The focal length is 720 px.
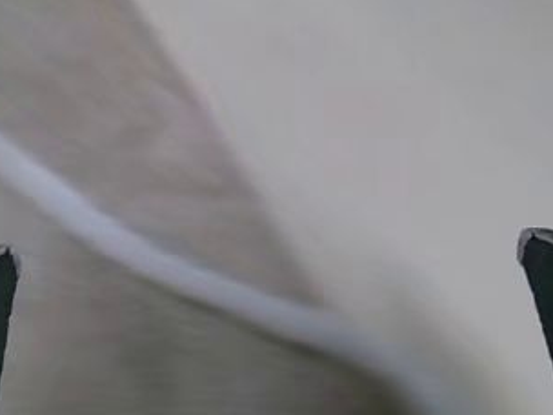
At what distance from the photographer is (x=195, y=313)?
16.3cm

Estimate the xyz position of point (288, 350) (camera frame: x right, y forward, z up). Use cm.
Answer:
(0.2, 16.4, -3.3)

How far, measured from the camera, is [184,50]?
0.763 ft

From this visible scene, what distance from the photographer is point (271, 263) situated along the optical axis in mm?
182

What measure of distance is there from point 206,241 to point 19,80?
73 millimetres

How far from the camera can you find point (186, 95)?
0.218 m

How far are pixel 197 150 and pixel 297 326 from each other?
62 millimetres

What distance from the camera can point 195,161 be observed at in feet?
0.654

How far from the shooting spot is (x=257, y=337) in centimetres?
16.4

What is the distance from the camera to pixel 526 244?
0.107 metres

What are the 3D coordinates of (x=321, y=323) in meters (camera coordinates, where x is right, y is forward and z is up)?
(0.010, 0.172, -0.028)

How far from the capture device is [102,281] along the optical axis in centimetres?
16.2

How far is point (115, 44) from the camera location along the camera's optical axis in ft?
0.733

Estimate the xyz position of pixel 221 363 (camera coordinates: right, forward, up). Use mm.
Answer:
(-12, 157, -34)
